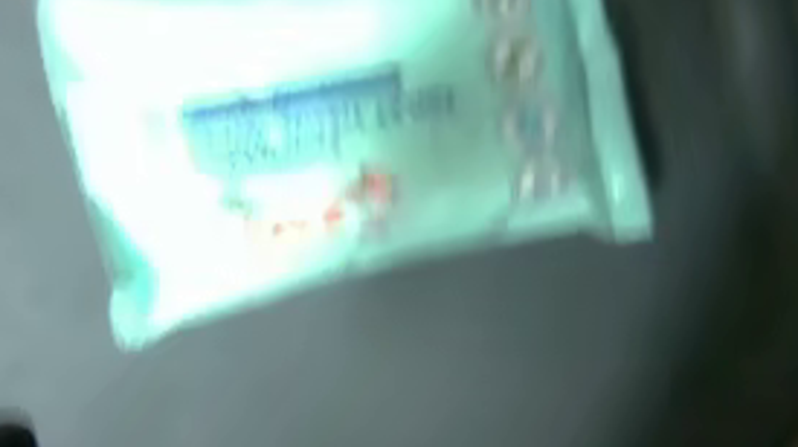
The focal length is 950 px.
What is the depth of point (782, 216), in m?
0.265
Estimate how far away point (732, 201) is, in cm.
26.2
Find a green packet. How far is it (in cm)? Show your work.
Pixel: (346, 114)
Endpoints: (81, 165), (617, 50)
Span in pixels = sqrt((617 - 81)^2 + (165 - 50)^2) = 548 px
Physical span: about 12.9 cm
Depth = focal length * physical span / span in pixels = 950 * 12.9 / 548 = 22.4 cm
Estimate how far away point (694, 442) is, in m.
0.260
